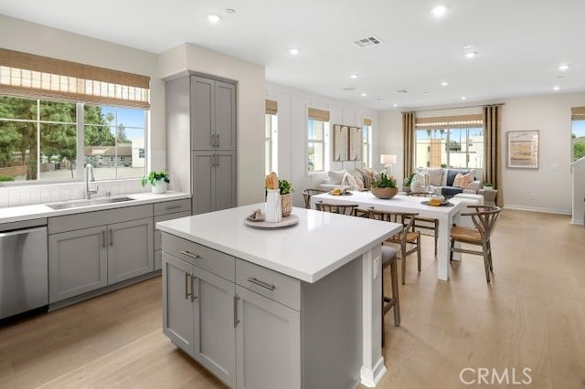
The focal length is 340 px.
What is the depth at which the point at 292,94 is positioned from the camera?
6781 millimetres

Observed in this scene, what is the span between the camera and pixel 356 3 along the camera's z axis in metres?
2.93

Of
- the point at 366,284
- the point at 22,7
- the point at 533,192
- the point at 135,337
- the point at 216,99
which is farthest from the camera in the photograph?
the point at 533,192

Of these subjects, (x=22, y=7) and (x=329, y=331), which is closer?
(x=329, y=331)

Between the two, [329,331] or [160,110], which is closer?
[329,331]

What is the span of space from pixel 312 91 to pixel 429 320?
5.42 metres

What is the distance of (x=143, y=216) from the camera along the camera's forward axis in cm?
349

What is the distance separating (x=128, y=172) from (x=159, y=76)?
127cm

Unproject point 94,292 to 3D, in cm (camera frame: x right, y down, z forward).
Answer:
(-189, 94, 321)

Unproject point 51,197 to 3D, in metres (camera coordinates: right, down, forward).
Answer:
(-2.47, 0.03, 3.44)

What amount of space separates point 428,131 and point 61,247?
9053 millimetres

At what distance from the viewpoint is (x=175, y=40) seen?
376 cm

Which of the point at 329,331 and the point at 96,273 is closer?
the point at 329,331

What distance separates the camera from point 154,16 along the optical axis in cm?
317

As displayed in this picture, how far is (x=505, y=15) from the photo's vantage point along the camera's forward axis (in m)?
3.22

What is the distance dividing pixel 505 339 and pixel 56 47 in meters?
4.78

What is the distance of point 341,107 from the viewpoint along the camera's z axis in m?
8.34

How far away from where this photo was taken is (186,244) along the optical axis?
2043mm

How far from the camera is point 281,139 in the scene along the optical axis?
658 cm

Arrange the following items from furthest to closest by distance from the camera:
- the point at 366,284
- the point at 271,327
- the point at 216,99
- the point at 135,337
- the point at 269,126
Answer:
the point at 269,126
the point at 216,99
the point at 135,337
the point at 366,284
the point at 271,327

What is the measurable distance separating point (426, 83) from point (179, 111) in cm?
456

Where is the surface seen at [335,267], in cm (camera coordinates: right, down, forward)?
(19, 33, 150)

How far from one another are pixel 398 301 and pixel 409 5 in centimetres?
260
